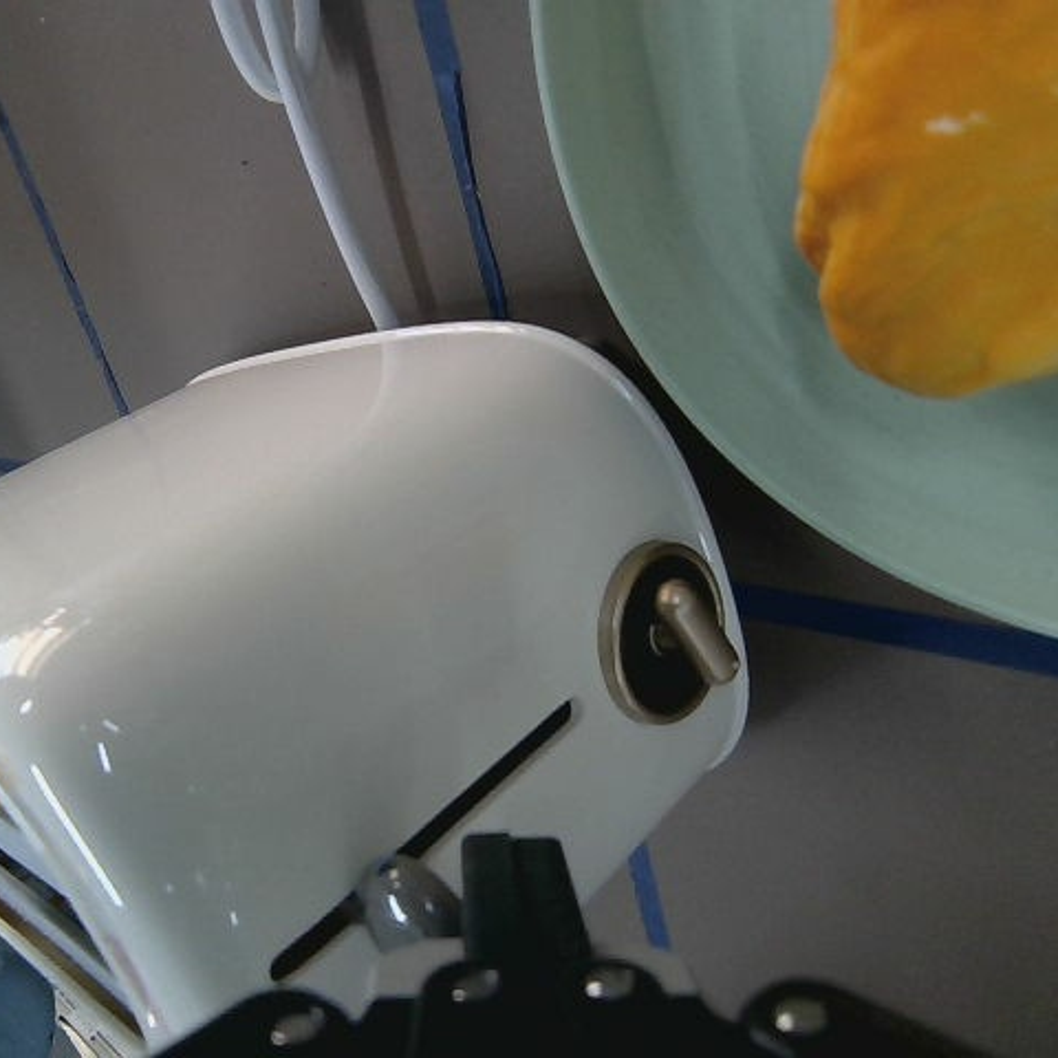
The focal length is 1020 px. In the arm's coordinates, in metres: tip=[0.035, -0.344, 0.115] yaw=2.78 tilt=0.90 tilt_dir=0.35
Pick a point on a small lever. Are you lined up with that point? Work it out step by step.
Small lever: pixel (391, 895)
Spot straight below the gripper: (850, 561)
Offset right in the image ≈ -0.016 m
Offset up in the image ≈ -0.001 m
Image right, in the arm's axes = (cos(yaw), sin(yaw)) = (cos(2.78), sin(2.78)) = (-0.935, 0.354)
Image up, in the arm's axes = (-sin(yaw), cos(yaw)) = (-0.354, -0.935)
Move = offset right × image right + offset up × image up = -0.016 × (-0.935, 0.354) + (-0.001) × (-0.354, -0.935) = (0.015, -0.005) m
Goal = tip + move = (0.035, -0.344) + (0.015, -0.005) = (0.050, -0.349) m
Distance to move = √(0.015² + (-0.005)²) = 0.016 m
Lined up (within 0.02 m)? 0.016 < 0.02, so yes
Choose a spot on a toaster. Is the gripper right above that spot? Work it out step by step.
Toaster: pixel (276, 638)
Spot straight below the gripper: (850, 561)
Offset right in the image ≈ -0.051 m
Offset up in the image ≈ 0.027 m (measured parallel to the ground, though from here the point appears below the landing spot)
Image right, in the arm's axes = (cos(yaw), sin(yaw)) = (cos(2.78), sin(2.78)) = (-0.935, 0.354)
Image up, in the arm's axes = (-sin(yaw), cos(yaw)) = (-0.354, -0.935)
Move = offset right × image right + offset up × image up = -0.051 × (-0.935, 0.354) + 0.027 × (-0.354, -0.935) = (0.038, -0.043) m
Goal = tip + move = (0.035, -0.344) + (0.038, -0.043) = (0.073, -0.387) m
Distance to move = √(0.038² + (-0.043)²) = 0.057 m
Lined up (within 0.02 m)? 0.057 ≥ 0.02, so no
